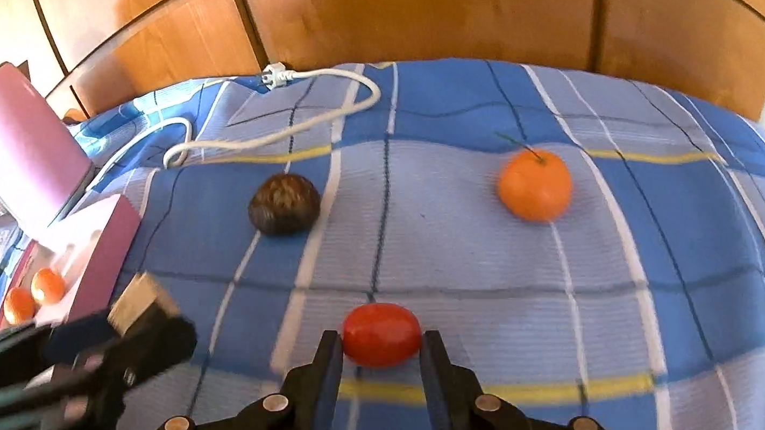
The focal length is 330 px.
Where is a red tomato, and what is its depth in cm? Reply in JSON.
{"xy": [381, 333], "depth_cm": 11.6}
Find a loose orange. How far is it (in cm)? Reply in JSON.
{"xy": [536, 183], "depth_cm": 14.7}
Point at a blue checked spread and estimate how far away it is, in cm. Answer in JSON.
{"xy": [495, 263], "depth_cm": 15.1}
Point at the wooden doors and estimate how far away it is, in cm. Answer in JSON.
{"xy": [415, 0], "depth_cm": 26.4}
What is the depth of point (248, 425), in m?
0.068
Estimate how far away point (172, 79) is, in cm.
34.1
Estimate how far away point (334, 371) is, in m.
0.101
